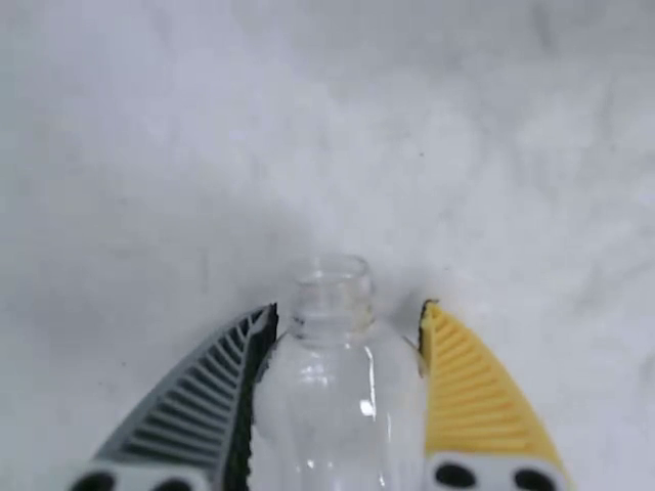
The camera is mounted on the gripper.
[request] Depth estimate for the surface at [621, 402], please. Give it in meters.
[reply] 0.138 meters
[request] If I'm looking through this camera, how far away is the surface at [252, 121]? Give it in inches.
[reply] 5.1 inches
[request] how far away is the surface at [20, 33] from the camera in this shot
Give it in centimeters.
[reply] 12.8 centimeters
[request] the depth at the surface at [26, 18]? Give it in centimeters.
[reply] 12.7 centimeters
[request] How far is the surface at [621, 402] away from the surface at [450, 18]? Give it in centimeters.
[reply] 12.1 centimeters
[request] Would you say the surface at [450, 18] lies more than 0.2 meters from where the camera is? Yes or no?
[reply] no
